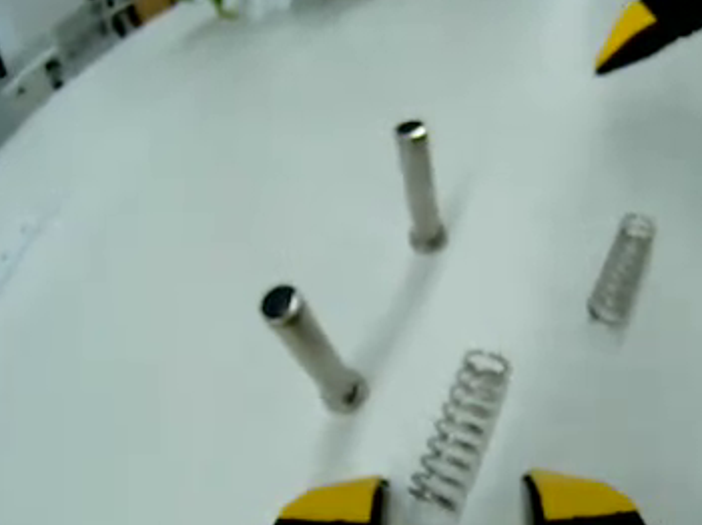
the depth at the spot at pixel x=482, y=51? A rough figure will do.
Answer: 30 centimetres
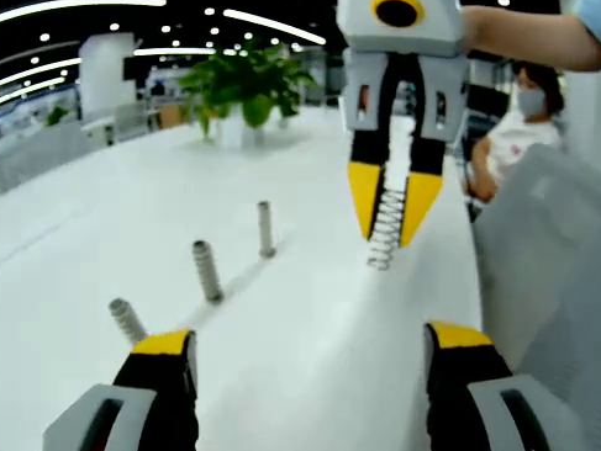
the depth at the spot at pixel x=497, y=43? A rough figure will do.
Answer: 16 centimetres
